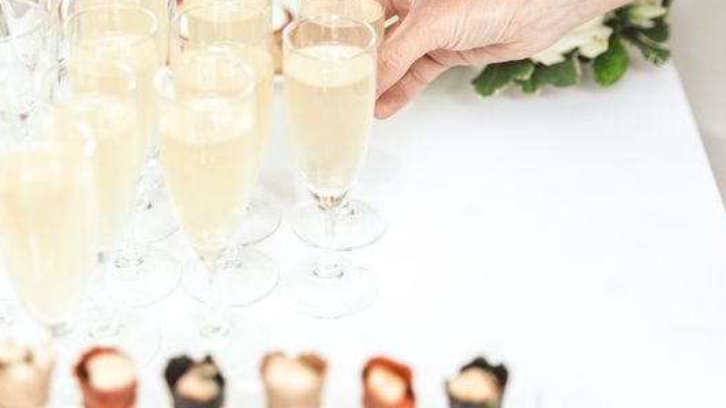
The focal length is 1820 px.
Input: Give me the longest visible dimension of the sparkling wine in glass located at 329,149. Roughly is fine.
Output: 164 mm
